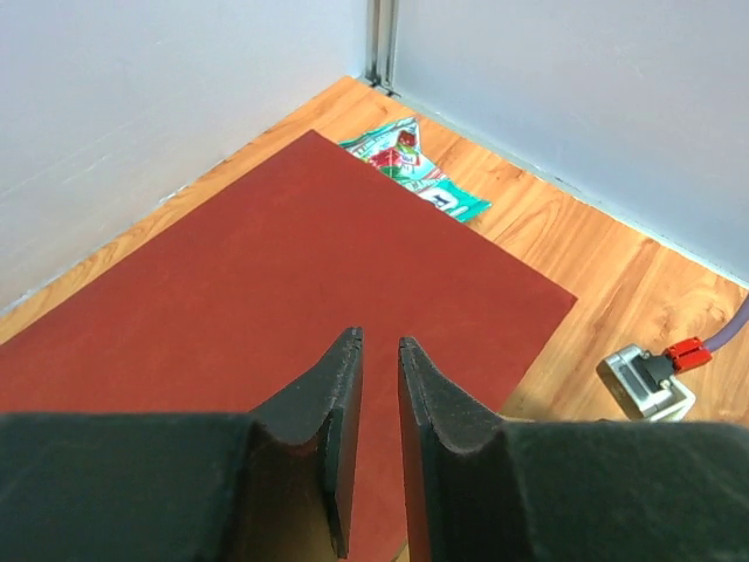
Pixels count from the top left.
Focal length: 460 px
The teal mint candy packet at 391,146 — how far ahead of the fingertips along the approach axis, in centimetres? Around 36.9 centimetres forward.
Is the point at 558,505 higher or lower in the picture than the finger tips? In the picture, the point at 558,505 appears lower than the finger tips.
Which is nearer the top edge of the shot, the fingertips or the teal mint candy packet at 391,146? The teal mint candy packet at 391,146 is nearer the top of the shot than the fingertips.
